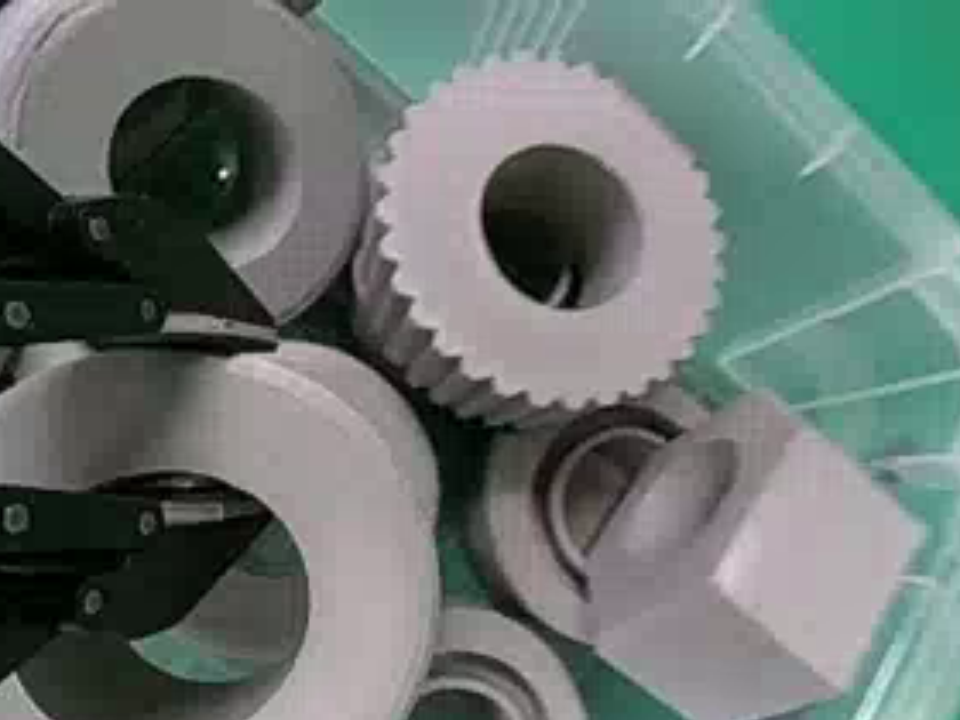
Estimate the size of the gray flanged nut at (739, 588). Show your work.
Real size ≈ 8.4 cm
Edge pixels: (661, 697), (839, 453)
Size in pixels = sqrt((839 - 661)^2 + (697 - 453)^2) = 302 px
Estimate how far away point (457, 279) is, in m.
0.201
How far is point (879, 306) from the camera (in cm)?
24.7
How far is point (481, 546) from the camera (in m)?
0.258
